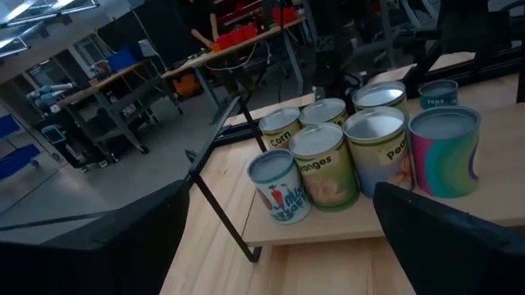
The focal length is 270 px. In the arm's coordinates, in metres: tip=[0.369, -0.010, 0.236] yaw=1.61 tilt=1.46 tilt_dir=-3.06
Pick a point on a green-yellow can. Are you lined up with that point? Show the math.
Green-yellow can: at (317, 146)
Spot straight below the gripper: below the picture
Gap right in the picture ~ 0.024 m
Gap up in the picture ~ 0.191 m
Picture right, in the arm's axes = (cos(yaw), sin(yaw)) = (cos(1.61), sin(1.61)) = (-0.039, 0.999)
Picture up, in the arm's axes = (-sin(yaw), cos(yaw)) = (-0.999, -0.039)
Move = gap right * picture right + gap up * picture up = 0.024 * (-0.039, 0.999) + 0.191 * (-0.999, -0.039) = (-0.192, 0.017) m
Goal = tip + move = (0.369, -0.010) + (-0.192, 0.017) = (0.177, 0.007) m
Distance to move = sqrt((-0.192)**2 + 0.017**2) = 0.193 m
Lined up (within 0.02 m)? 0.193 >= 0.02, so no
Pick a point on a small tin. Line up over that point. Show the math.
Small tin: at (444, 127)
Spot straight below the gripper: below the picture
Gap right in the picture ~ 0.155 m
Gap up in the picture ~ 0.171 m
Picture right, in the arm's axes = (cos(yaw), sin(yaw)) = (cos(1.61), sin(1.61)) = (-0.039, 0.999)
Picture up, in the arm's axes = (-sin(yaw), cos(yaw)) = (-0.999, -0.039)
Move = gap right * picture right + gap up * picture up = 0.155 * (-0.039, 0.999) + 0.171 * (-0.999, -0.039) = (-0.177, 0.148) m
Goal = tip + move = (0.369, -0.010) + (-0.177, 0.148) = (0.192, 0.138) m
Distance to move = sqrt((-0.177)**2 + 0.148**2) = 0.231 m
Lined up before moving (within 0.02 m)? 0.231 >= 0.02, so no
